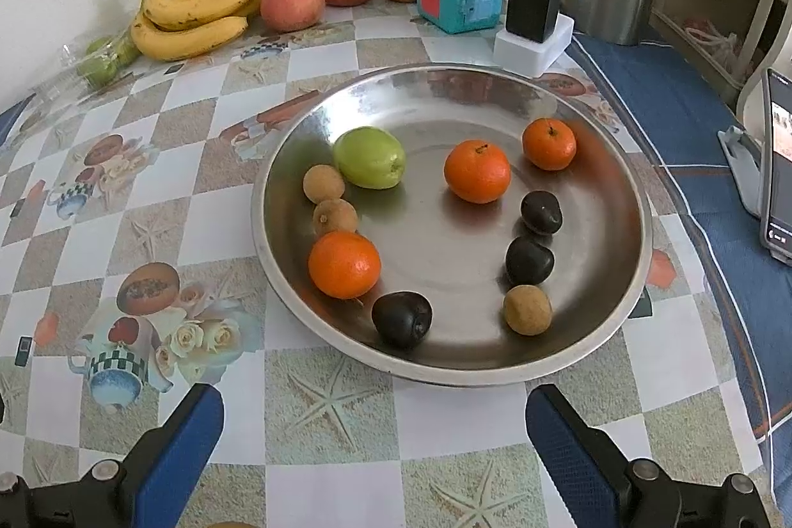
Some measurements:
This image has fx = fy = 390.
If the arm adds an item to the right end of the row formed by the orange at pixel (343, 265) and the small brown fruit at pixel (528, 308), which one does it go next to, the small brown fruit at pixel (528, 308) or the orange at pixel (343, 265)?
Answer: The small brown fruit.
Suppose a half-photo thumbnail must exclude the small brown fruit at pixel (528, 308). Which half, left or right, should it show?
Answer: Left.
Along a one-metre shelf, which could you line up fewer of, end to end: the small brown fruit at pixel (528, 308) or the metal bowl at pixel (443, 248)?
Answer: The metal bowl.
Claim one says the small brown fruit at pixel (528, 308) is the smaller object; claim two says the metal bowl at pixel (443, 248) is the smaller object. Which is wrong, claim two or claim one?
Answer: Claim two.
